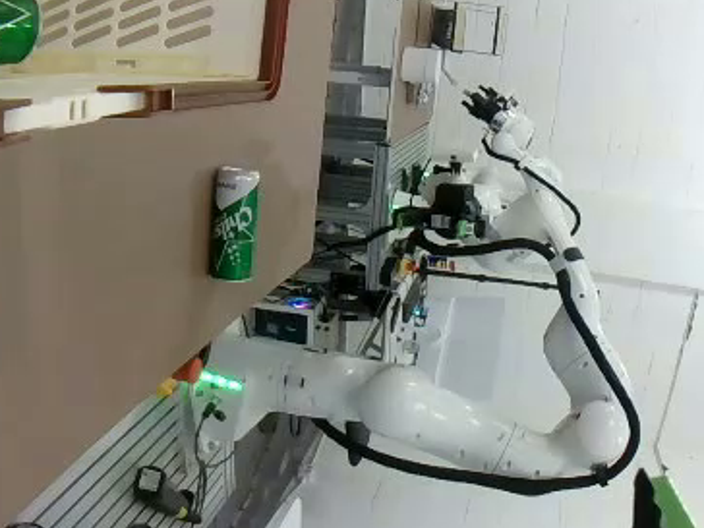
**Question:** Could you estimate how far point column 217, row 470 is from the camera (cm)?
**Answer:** Maybe 129.2 cm.

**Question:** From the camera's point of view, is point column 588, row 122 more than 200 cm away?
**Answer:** yep

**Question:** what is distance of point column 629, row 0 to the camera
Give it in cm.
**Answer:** The depth is 385.6 cm.

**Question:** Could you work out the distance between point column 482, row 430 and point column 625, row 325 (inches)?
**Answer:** 148.5 in

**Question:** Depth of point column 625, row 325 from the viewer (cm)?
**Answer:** 443.9 cm or so.

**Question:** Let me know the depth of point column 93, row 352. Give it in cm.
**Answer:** 60.7 cm.

